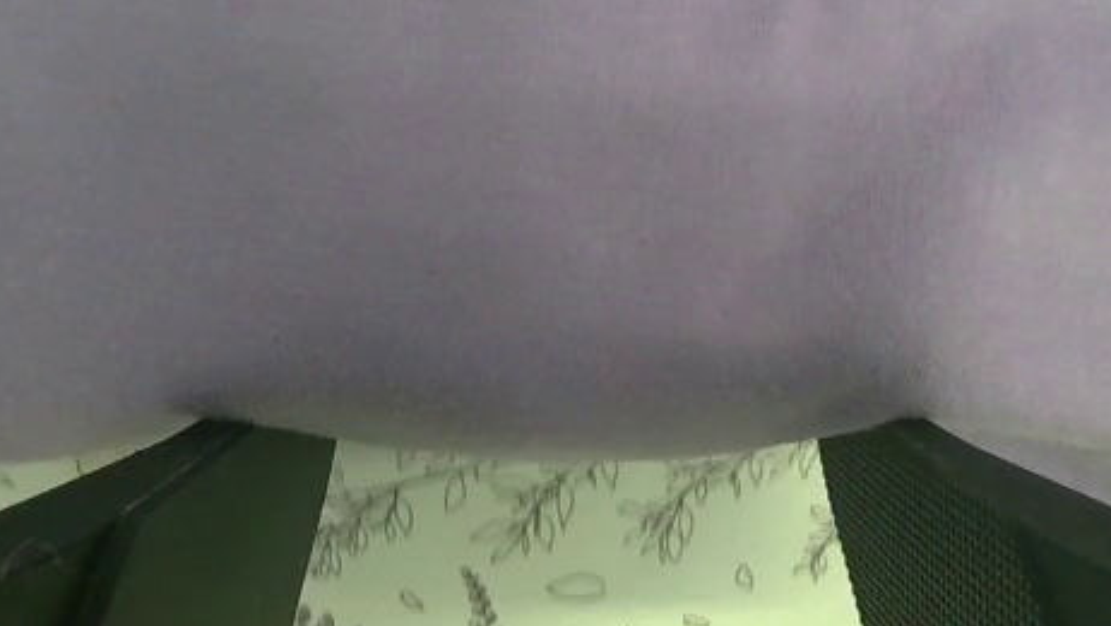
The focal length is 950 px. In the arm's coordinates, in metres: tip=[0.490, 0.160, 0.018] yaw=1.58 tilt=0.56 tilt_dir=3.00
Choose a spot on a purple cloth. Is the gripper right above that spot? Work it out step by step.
Purple cloth: at (648, 73)
Spot straight below the gripper: (568, 389)
Error right in the image ≈ 0.010 m
Error up in the image ≈ 0.050 m
Image right, in the arm's axes = (cos(yaw), sin(yaw)) = (cos(1.58), sin(1.58)) = (-0.009, 1.000)
Image up, in the arm's axes = (-sin(yaw), cos(yaw)) = (-1.000, -0.009)
Move = error right * image right + error up * image up = 0.010 * (-0.009, 1.000) + 0.050 * (-1.000, -0.009) = (-0.050, 0.010) m
Target = tip + move = (0.490, 0.160) + (-0.050, 0.010) = (0.440, 0.170) m
Length of the move = sqrt((-0.050)^2 + 0.010^2) = 0.051 m
Lined up (within 0.02 m)? 0.051 >= 0.02, so no
